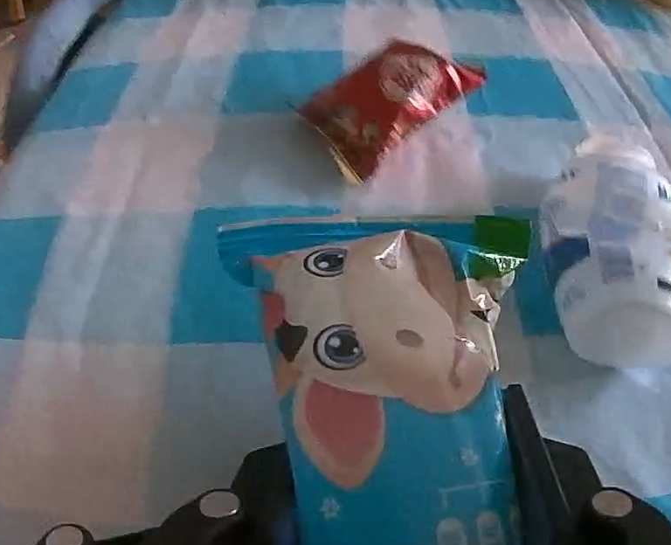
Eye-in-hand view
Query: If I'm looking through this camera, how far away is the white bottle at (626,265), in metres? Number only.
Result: 0.134
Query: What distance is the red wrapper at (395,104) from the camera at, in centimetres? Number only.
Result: 19.5
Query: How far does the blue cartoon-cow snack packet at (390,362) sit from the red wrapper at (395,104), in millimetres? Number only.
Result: 126
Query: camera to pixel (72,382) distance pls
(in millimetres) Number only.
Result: 153
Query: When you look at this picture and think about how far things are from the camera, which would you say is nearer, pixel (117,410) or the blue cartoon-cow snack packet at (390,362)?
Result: blue cartoon-cow snack packet at (390,362)
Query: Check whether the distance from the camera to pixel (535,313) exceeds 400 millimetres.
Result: Nope.
